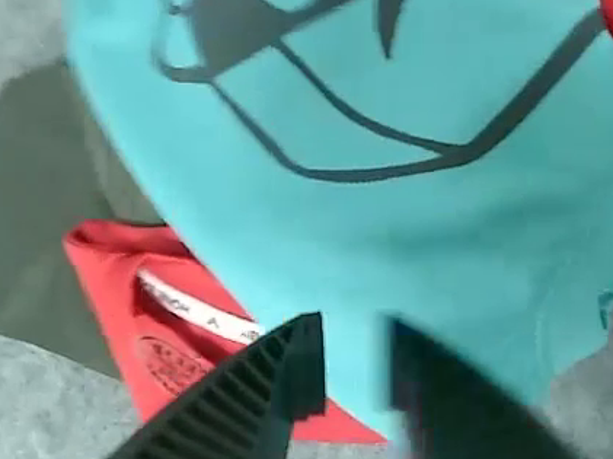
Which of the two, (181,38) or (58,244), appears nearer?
(181,38)

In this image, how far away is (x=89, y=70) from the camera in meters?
0.265

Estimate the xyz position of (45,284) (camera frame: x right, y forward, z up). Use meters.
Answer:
(-0.113, 0.299, -0.024)

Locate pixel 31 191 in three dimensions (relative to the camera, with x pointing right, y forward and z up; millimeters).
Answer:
(-118, 295, 16)

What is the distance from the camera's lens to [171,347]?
22.9 cm

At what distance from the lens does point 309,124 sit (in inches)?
9.37

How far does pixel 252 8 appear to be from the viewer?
0.812 ft

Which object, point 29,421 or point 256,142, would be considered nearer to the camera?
point 256,142

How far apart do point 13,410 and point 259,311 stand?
15.1 centimetres

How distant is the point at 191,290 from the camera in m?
0.227

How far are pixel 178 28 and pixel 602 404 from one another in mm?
217

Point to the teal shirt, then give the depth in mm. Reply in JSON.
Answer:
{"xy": [377, 89], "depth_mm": 232}

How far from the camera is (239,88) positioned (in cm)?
24.6

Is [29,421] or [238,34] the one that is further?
[29,421]

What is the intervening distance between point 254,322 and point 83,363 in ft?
0.376

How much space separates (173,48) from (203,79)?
0.059 feet

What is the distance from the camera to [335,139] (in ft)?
0.770

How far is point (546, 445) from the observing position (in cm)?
9.1
